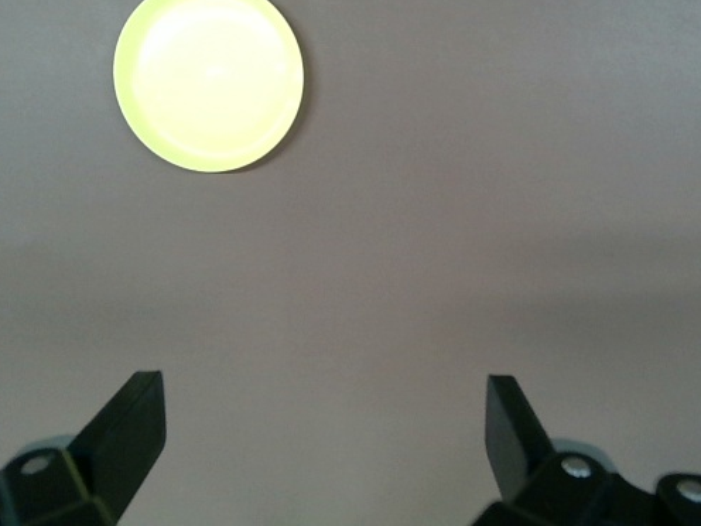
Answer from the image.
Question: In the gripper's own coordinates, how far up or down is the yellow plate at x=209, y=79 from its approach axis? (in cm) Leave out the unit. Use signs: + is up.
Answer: 12.3

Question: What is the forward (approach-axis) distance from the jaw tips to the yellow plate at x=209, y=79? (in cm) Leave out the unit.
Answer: 39.7

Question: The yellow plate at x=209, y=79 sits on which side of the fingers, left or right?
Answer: left

